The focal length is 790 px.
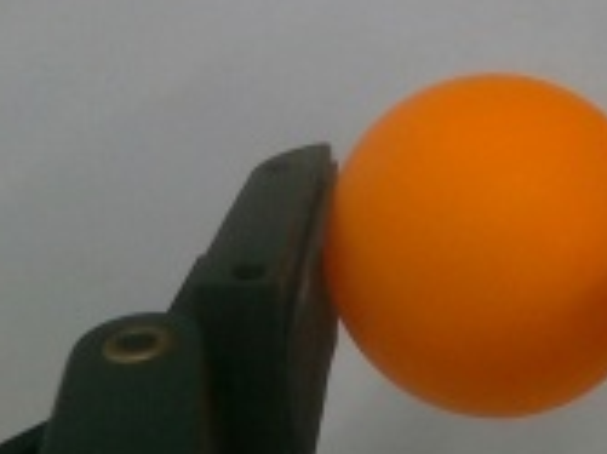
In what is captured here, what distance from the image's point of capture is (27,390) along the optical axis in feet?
0.56

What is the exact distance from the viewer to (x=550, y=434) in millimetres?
180

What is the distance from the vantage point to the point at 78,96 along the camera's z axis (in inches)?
7.87

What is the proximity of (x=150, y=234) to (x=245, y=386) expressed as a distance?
0.12 metres

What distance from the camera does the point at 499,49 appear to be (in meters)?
0.22

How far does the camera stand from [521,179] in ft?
0.22

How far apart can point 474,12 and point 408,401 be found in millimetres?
116

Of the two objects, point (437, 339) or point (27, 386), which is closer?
point (437, 339)

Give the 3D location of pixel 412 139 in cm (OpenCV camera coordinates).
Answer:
(1.0, -0.8, 7.3)

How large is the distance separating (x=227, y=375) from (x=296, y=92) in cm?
14.1

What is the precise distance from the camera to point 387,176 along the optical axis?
0.07m

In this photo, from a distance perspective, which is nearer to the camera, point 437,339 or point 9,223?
point 437,339

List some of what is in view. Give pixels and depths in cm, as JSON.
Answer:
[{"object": "ball", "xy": [488, 248], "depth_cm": 6.8}]

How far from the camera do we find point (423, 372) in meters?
0.08

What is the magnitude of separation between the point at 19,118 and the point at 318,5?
3.27 inches

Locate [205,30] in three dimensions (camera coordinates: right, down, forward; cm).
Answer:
(-2.5, -5.2, 21.2)

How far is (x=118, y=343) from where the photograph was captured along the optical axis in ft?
0.24

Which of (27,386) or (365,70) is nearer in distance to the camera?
(27,386)
